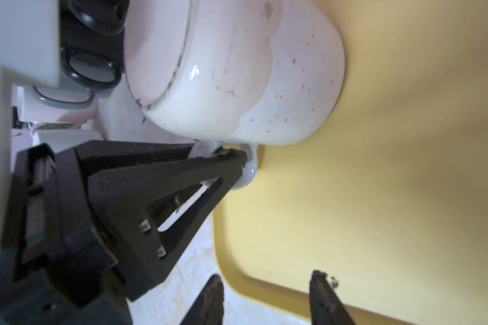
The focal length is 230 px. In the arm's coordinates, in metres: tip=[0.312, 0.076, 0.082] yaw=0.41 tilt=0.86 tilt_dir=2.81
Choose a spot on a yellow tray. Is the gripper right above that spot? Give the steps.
Yellow tray: pixel (444, 136)
Where the gripper would land: (332, 243)
Error right in the image ≈ 0.060 m
Error up in the image ≈ 0.059 m
Image right, in the arm's axes = (cos(yaw), sin(yaw)) = (cos(0.41), sin(0.41)) = (0.917, 0.399)
Image up, in the arm's axes = (-sin(yaw), cos(yaw)) = (-0.399, 0.917)
Move = error right · image right + error up · image up = 0.060 · (0.917, 0.399) + 0.059 · (-0.399, 0.917) = (0.031, 0.078) m
New position = tip + move = (0.312, 0.076) + (0.031, 0.078) = (0.343, 0.154) m
Distance to move = √(0.031² + 0.078²) = 0.084 m
Lined up (within 0.02 m)? 0.084 ≥ 0.02, so no
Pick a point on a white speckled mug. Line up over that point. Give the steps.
White speckled mug: pixel (230, 64)
Where the gripper would land: (332, 243)
Error right in the image ≈ 0.000 m
Error up in the image ≈ 0.082 m
Image right, in the arm's axes = (cos(yaw), sin(yaw)) = (cos(0.41), sin(0.41)) = (0.917, 0.399)
Image up, in the arm's axes = (-sin(yaw), cos(yaw)) = (-0.399, 0.917)
Move = error right · image right + error up · image up = 0.000 · (0.917, 0.399) + 0.082 · (-0.399, 0.917) = (-0.033, 0.075) m
New position = tip + move = (0.312, 0.076) + (-0.033, 0.075) = (0.279, 0.151) m
Distance to move = √((-0.033)² + 0.075²) = 0.082 m
Lined up before the move (within 0.02 m)? 0.082 ≥ 0.02, so no
